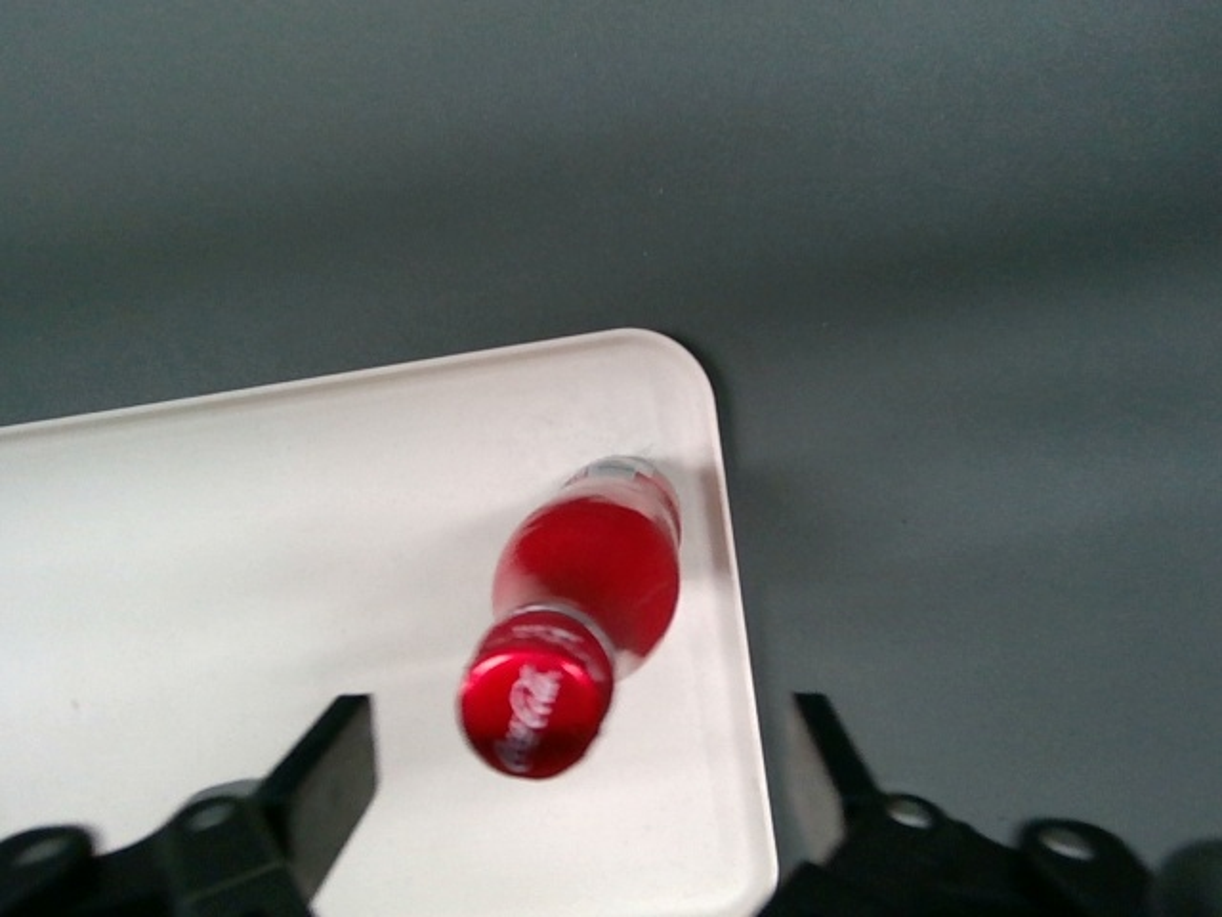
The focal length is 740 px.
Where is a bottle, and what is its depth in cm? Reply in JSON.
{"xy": [587, 572], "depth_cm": 18.7}
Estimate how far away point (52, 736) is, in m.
0.321
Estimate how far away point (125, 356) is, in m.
0.303
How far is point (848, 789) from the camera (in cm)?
10.5
